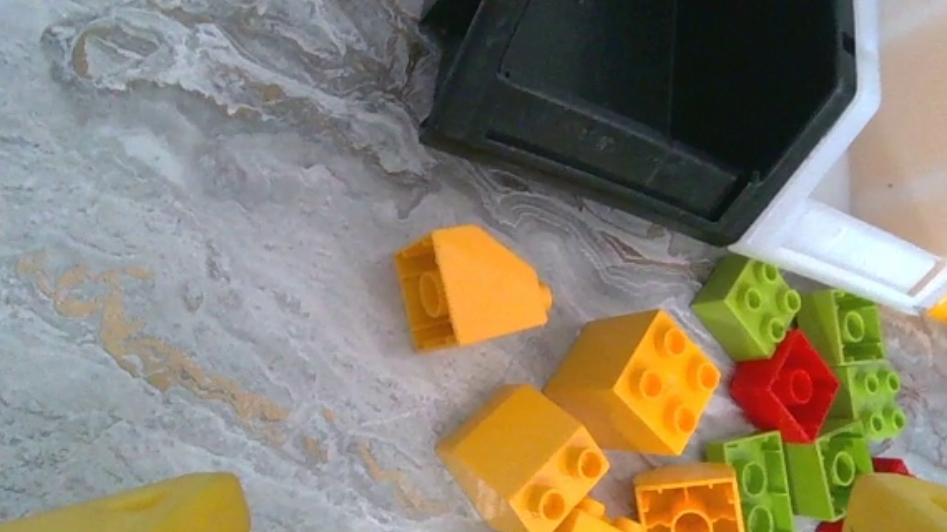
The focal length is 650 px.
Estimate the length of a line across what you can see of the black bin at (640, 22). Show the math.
Physical size ≈ 13.2 cm
Edges: (444, 54), (853, 54)
Size in the image = 853 - 444 = 409 px
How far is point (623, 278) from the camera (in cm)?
24.3
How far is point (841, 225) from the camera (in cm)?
24.7
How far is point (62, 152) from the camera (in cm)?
15.8
